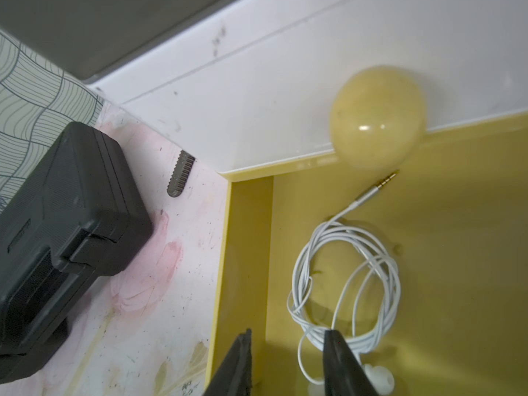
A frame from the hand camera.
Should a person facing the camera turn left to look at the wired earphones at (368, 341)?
yes
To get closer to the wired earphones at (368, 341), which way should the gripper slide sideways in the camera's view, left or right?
right
